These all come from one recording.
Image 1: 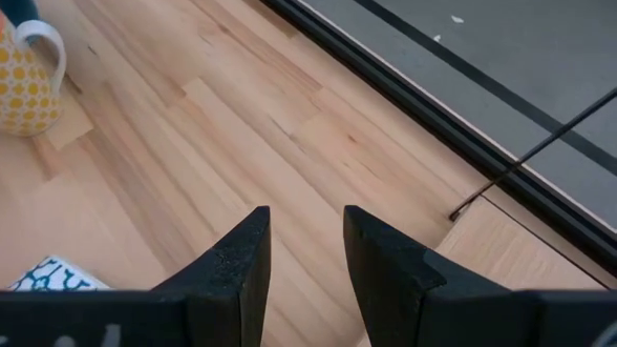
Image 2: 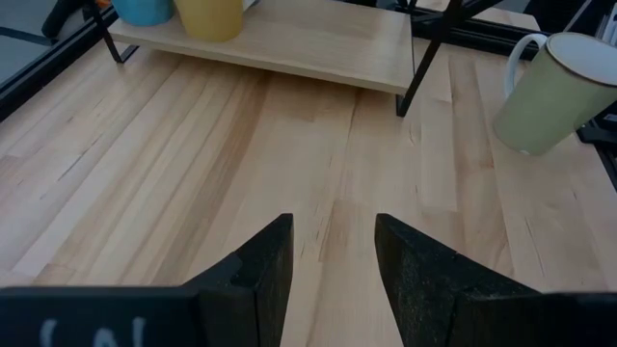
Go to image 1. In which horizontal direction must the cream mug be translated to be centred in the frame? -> Right
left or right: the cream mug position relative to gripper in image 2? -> Right
